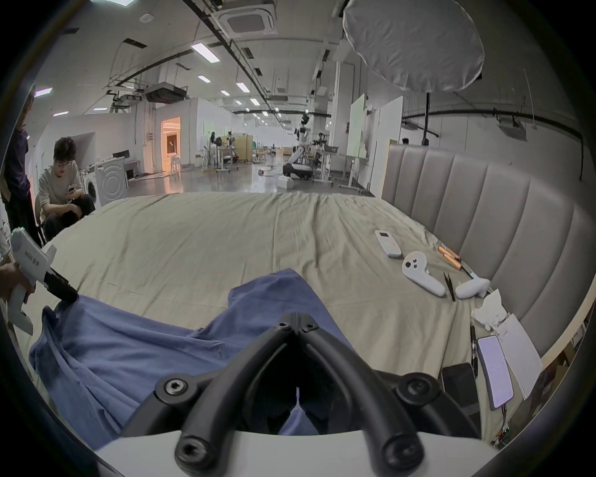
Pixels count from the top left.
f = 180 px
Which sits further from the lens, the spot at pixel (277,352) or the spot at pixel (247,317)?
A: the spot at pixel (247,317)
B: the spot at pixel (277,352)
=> A: the spot at pixel (247,317)
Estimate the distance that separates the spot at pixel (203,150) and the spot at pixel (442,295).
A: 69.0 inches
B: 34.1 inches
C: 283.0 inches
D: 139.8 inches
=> C: 283.0 inches
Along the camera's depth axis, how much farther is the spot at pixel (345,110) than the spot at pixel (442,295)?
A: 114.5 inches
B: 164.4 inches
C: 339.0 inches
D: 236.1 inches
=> B: 164.4 inches
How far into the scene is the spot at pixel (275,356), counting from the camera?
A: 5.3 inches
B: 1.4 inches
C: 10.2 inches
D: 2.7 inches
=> D: 2.7 inches
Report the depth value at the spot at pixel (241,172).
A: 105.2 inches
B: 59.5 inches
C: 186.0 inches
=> C: 186.0 inches
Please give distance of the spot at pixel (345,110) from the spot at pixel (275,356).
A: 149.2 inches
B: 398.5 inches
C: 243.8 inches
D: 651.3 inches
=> C: 243.8 inches
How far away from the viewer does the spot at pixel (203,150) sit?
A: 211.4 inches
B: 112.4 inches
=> A: 211.4 inches
